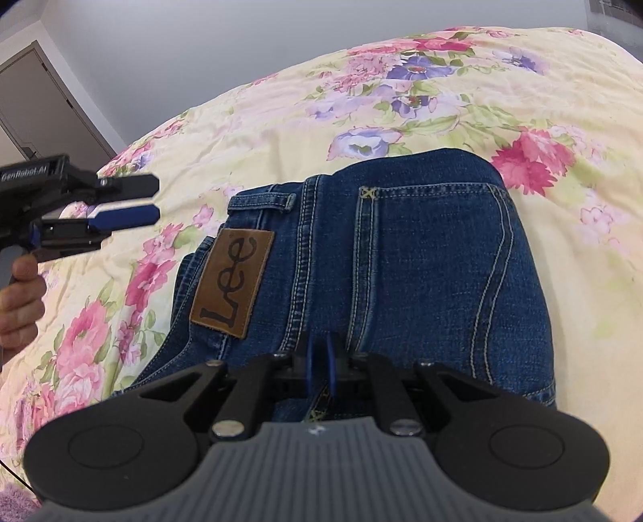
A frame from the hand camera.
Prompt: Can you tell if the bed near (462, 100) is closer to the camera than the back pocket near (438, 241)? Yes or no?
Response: no

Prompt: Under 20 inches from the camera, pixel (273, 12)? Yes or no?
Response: no

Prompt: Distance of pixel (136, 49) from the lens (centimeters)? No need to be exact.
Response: 149 centimeters

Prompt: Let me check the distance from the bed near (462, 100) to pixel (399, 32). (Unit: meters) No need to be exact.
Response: 1.46 meters

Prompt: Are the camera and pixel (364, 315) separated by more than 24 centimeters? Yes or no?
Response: no

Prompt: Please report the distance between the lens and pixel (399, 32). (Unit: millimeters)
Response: 1205 millimeters

